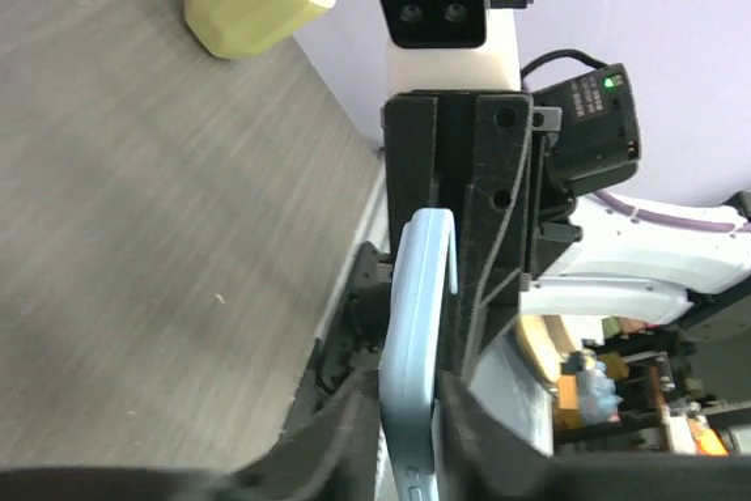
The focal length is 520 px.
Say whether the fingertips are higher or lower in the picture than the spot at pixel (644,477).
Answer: Higher
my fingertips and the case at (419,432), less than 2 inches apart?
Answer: Yep
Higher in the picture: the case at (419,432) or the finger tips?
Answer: The finger tips
